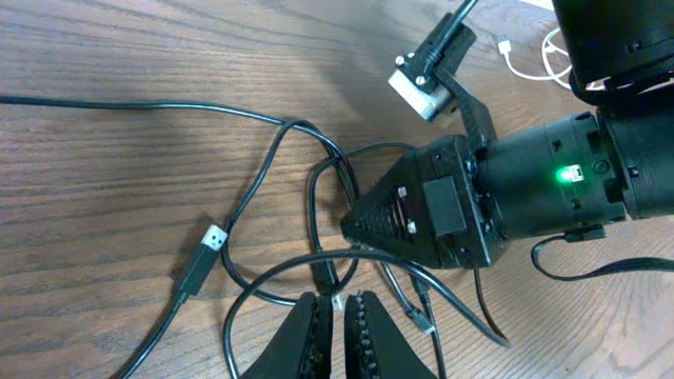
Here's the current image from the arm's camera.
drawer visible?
no

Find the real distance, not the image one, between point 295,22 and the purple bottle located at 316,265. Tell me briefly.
This image doesn't seem to have a purple bottle in it.

